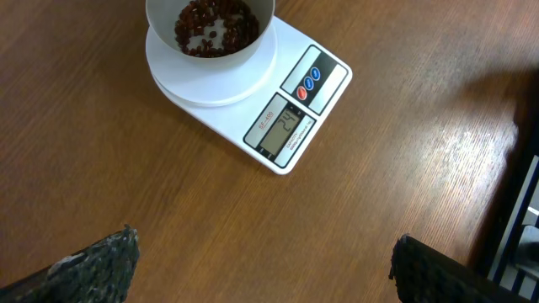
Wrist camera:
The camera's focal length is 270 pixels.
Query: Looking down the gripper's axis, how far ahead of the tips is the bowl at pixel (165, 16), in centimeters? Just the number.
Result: 23.7
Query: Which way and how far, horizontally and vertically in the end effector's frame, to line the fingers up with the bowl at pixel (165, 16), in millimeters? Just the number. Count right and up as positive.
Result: -106, 75
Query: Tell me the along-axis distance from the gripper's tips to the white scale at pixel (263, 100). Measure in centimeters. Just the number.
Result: 22.5
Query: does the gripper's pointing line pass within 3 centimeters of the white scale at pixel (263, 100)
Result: yes
